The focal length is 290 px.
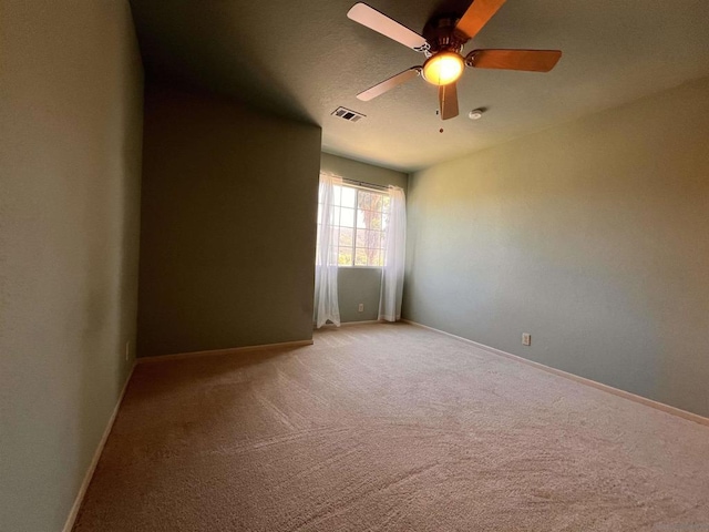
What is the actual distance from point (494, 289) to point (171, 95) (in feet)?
12.8

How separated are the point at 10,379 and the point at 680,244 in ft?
12.0

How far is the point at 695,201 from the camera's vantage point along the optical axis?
7.13ft

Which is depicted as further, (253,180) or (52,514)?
(253,180)

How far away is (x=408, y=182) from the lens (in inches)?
193

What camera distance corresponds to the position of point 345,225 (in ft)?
14.3

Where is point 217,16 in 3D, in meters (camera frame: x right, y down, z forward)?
(-0.85, -1.55, 1.83)

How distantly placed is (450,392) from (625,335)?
1.58 m

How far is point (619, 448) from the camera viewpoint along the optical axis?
5.67 ft

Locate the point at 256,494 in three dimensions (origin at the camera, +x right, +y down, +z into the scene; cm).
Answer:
(-42, 98, 127)

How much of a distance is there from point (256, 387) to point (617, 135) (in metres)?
3.69

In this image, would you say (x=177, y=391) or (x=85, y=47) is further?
(x=177, y=391)

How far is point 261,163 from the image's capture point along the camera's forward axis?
3086 mm

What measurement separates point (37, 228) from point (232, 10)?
68.1 inches

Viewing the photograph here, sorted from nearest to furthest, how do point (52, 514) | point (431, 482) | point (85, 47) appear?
1. point (52, 514)
2. point (85, 47)
3. point (431, 482)

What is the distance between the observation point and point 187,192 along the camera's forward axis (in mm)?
2760

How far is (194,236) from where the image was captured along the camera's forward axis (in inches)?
111

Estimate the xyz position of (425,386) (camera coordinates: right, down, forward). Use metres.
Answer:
(0.59, 1.00, 2.45)

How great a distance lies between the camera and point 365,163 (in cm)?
451

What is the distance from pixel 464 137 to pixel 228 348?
348 cm

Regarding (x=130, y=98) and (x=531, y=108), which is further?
(x=531, y=108)

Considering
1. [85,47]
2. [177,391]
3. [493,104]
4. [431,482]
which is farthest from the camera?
[493,104]

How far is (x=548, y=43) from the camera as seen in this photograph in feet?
6.28
